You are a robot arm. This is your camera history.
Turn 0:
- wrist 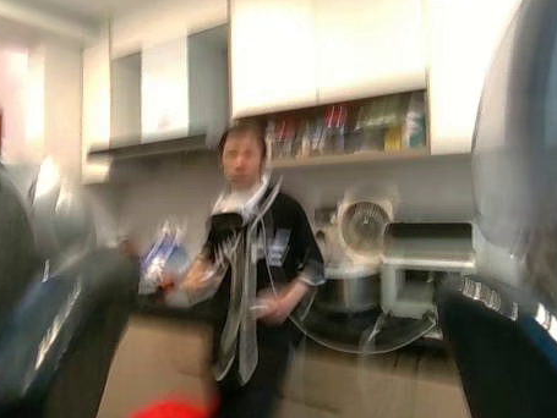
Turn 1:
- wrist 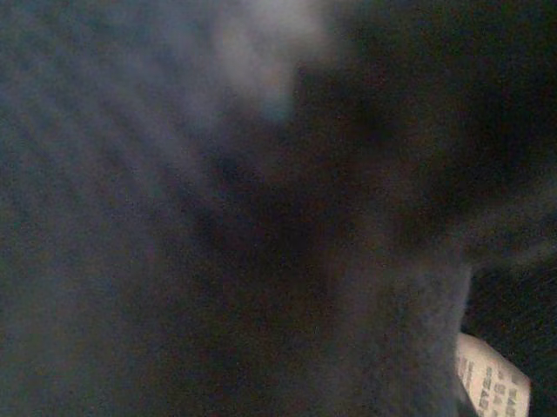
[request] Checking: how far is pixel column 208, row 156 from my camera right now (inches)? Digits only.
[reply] 2.0
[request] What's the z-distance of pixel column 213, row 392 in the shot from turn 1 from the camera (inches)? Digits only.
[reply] 3.2
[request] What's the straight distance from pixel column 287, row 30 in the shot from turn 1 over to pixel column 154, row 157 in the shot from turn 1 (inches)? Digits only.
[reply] 1.4
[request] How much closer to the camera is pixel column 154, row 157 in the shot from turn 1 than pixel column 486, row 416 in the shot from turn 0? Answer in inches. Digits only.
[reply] 0.9
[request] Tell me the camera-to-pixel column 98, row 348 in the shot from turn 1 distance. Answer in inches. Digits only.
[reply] 2.4
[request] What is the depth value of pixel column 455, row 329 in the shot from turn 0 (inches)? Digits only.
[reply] 3.9
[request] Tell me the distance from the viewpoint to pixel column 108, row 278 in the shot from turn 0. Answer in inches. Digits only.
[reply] 3.2
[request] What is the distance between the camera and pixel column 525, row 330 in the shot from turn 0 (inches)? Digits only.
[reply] 3.3
